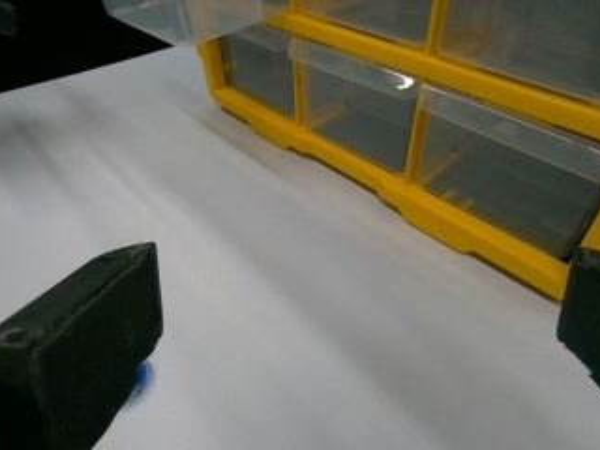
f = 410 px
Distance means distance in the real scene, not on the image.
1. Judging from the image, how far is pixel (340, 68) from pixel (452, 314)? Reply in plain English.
The direct distance between pixel (340, 68) and pixel (452, 314) works out to 183 millimetres.
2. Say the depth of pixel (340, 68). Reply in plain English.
The estimated depth of pixel (340, 68) from the camera is 288 millimetres.
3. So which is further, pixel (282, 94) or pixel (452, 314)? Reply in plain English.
Of pixel (282, 94) and pixel (452, 314), the more distant from the viewpoint is pixel (282, 94).
